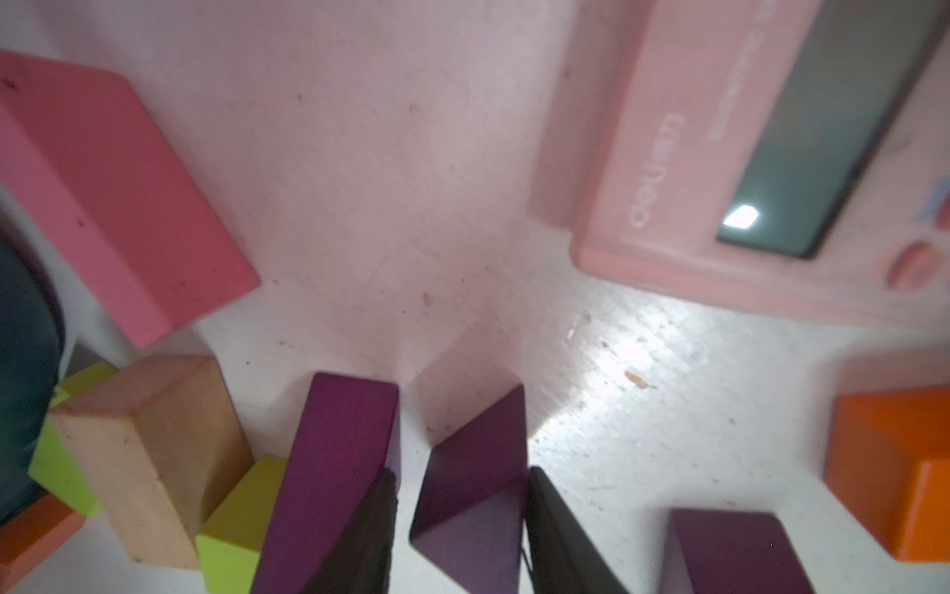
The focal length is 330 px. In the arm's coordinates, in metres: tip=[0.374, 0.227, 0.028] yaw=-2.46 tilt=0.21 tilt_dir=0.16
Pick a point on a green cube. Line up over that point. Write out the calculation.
Green cube: at (229, 541)
Where the gripper would land: (460, 486)
Error right in the image ≈ -0.069 m
Error up in the image ≈ -0.020 m
Image right, in the arm's axes = (cos(yaw), sin(yaw)) = (cos(-2.46), sin(-2.46)) = (-0.777, -0.630)
Image up, in the arm's axes = (-sin(yaw), cos(yaw)) = (0.630, -0.777)
Move = error right · image right + error up · image up = -0.069 · (-0.777, -0.630) + (-0.020) · (0.630, -0.777) = (0.041, 0.059) m
Goal = tip + move = (0.374, 0.227) + (0.041, 0.059) = (0.415, 0.286) m
Distance to move = √(0.041² + 0.059²) = 0.072 m
Lined up to begin with (within 0.02 m)? 0.072 ≥ 0.02, so no
